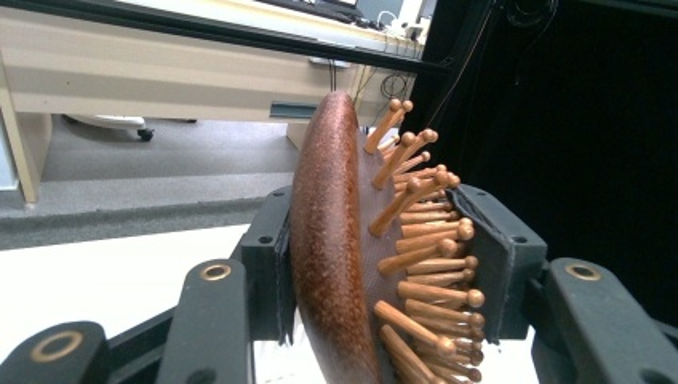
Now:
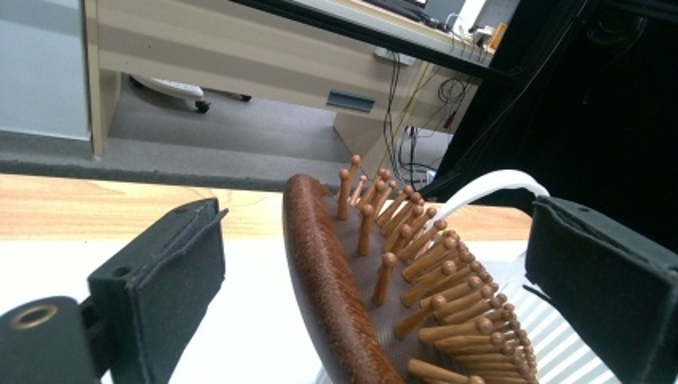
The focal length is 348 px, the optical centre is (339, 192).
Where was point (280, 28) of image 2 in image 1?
[207, 46]
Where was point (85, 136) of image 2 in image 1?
[12, 185]
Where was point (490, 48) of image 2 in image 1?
[423, 41]
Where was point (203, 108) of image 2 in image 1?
[147, 135]
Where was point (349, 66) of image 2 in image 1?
[286, 76]
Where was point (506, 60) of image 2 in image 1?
[436, 51]
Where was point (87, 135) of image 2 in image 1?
[13, 183]
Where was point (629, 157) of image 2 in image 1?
[562, 131]
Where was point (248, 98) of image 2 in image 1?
[194, 120]
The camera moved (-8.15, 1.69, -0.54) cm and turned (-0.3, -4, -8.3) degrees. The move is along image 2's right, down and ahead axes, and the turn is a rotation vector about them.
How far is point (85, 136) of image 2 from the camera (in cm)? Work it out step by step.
Same point in image 1: (12, 185)
Lens distortion: small
With the camera's turn undone = (12, 185) rotated by (0.3, 4, 8.3) degrees = (59, 141)
Shift in x = 59 - 85 = -26 px
Pixels from centre = 59 - 339 = -280 px
Depth = (focal length * move right - pixels from centre * move ahead) / shift = (348 * (-8.15) - (-280) * (-0.54)) / (-26) = (-2836.2 - 151.2) / (-26) = -2987.4 / (-26) = 114.9 cm
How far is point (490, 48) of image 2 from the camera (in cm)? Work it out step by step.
Same point in image 1: (423, 41)
Lens distortion: small
With the camera's turn undone = (423, 41) rotated by (0.3, 4, 8.3) degrees = (471, 51)
Shift in x = 471 - 490 = -19 px
Pixels from centre = 471 - 339 = 132 px
Depth = (focal length * move right - pixels from centre * move ahead) / shift = (348 * (-8.15) - 132 * (-0.54)) / (-19) = (-2836.2 - (-71.28)) / (-19) = -2764.92 / (-19) = 145.5 cm
